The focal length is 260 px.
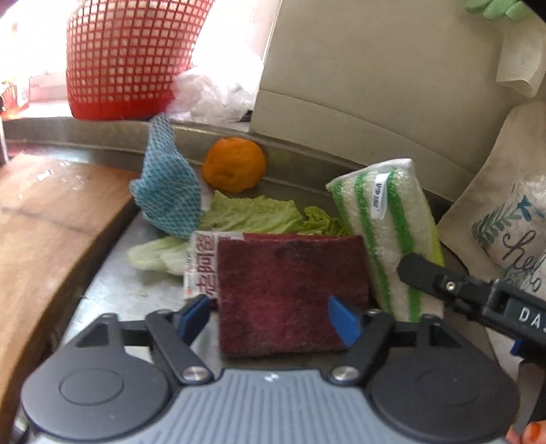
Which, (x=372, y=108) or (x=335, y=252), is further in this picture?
(x=372, y=108)

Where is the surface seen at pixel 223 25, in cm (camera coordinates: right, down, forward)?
(-7.2, -31.3, 27.4)

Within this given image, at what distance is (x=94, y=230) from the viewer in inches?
6.31

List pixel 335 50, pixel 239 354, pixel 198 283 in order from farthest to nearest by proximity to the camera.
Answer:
1. pixel 335 50
2. pixel 198 283
3. pixel 239 354

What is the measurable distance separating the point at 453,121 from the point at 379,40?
0.143 m

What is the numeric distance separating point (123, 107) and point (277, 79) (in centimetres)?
18.4

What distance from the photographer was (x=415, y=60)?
20.9 centimetres

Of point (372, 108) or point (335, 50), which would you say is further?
point (372, 108)

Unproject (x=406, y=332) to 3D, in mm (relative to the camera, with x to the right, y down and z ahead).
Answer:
(53, 37, 83)

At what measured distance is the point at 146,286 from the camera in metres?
0.154

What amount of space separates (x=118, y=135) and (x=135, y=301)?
23.6 cm

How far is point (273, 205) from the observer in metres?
0.248

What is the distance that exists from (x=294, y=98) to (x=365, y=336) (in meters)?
0.270

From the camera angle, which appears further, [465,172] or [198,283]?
[465,172]

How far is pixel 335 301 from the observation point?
121mm

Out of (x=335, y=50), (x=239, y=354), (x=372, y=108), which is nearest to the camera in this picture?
(x=239, y=354)

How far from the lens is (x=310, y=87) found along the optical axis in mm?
255

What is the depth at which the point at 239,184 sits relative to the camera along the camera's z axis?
0.268m

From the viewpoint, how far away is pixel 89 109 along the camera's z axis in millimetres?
218

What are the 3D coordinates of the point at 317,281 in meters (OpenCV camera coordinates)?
(0.026, 0.026, 0.141)

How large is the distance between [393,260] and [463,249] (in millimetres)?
220

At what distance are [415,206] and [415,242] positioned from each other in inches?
0.91

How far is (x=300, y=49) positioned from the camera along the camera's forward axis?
0.227 m
